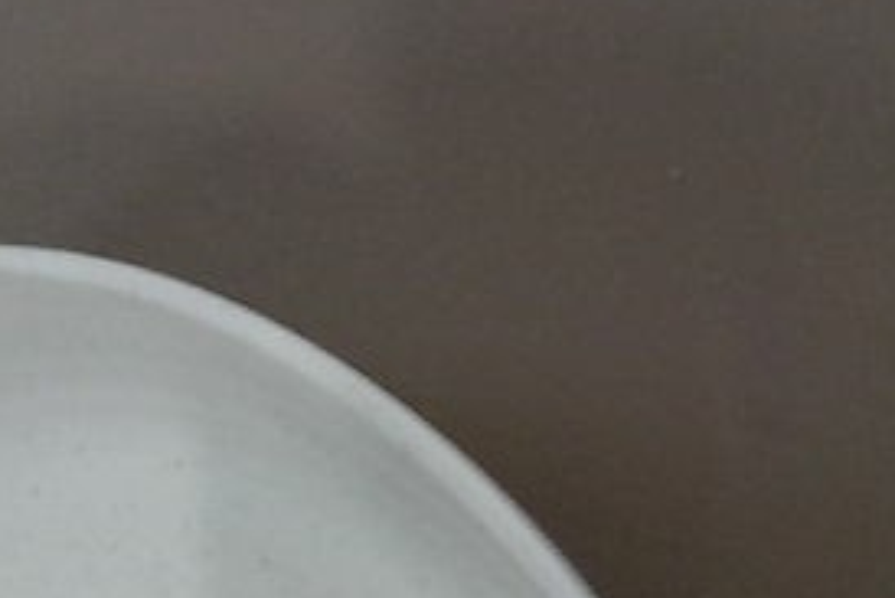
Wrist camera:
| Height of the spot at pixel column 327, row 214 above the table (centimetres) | 0.0 |
